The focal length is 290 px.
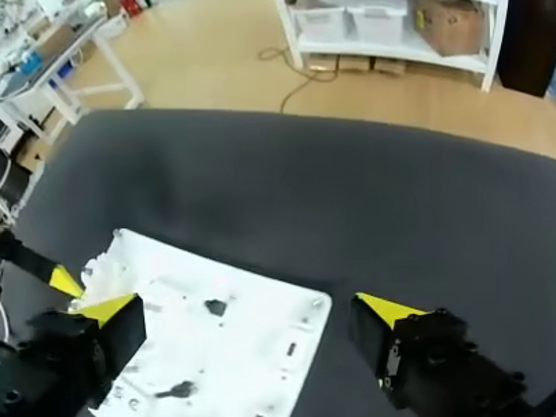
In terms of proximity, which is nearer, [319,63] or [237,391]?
[237,391]

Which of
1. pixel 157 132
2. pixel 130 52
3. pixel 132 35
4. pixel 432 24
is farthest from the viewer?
pixel 132 35

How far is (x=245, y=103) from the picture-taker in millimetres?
1448

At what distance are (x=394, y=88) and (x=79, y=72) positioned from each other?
309.8 centimetres

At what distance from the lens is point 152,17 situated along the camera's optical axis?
2635mm

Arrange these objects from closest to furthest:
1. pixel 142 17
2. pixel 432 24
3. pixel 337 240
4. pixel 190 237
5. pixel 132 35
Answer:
pixel 337 240 < pixel 190 237 < pixel 432 24 < pixel 132 35 < pixel 142 17

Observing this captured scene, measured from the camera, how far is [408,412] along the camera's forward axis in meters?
0.194

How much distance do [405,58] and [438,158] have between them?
1316mm

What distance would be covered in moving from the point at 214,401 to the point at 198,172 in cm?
28.3

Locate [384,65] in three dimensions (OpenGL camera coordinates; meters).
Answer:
(0.558, 0.725, -1.295)

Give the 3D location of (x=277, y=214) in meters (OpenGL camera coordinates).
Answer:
(-0.001, -0.006, -0.323)

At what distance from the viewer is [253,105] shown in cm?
142.8

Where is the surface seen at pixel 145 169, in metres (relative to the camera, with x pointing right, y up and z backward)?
(-0.204, 0.059, -0.414)

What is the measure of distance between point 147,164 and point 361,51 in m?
1.320

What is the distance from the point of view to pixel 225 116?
1.395 feet

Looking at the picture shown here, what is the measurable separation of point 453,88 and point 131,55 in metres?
2.618

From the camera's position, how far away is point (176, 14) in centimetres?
243.0

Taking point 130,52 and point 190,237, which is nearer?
point 190,237

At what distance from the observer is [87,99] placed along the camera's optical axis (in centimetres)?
197.3

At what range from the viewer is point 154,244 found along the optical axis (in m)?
0.338

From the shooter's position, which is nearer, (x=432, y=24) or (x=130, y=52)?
(x=432, y=24)

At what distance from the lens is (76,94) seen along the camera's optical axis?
2.003 metres

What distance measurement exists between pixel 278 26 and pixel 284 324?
6.724 feet
